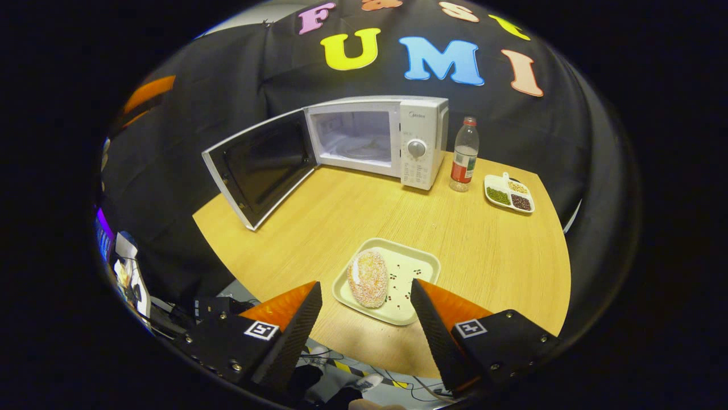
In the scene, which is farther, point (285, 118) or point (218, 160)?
point (285, 118)

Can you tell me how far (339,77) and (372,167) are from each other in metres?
0.639

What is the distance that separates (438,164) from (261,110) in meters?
1.029

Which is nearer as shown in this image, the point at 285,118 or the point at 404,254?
the point at 404,254

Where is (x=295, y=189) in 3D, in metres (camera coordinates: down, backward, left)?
(-0.066, -0.504, 0.203)

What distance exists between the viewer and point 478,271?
0.846 feet

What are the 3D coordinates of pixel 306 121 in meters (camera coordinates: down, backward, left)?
(-0.301, -0.469, 0.174)

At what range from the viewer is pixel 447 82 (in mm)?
519

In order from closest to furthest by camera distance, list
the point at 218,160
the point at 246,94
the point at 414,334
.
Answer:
the point at 414,334, the point at 218,160, the point at 246,94

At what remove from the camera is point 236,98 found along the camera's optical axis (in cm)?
70.7

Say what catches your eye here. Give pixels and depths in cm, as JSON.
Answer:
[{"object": "pale rectangular plastic tray", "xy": [418, 265], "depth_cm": 29.4}, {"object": "white box-shaped microwave oven", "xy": [421, 134], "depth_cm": 34.4}, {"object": "light wooden round table", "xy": [483, 250], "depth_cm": 28.9}]

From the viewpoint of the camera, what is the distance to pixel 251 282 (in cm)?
27.2

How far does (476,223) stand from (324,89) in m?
0.957

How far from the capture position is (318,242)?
0.348 meters

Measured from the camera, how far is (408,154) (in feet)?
1.293

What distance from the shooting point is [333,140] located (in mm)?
550

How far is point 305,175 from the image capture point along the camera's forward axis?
0.532 m

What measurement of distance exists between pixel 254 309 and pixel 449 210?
0.411m
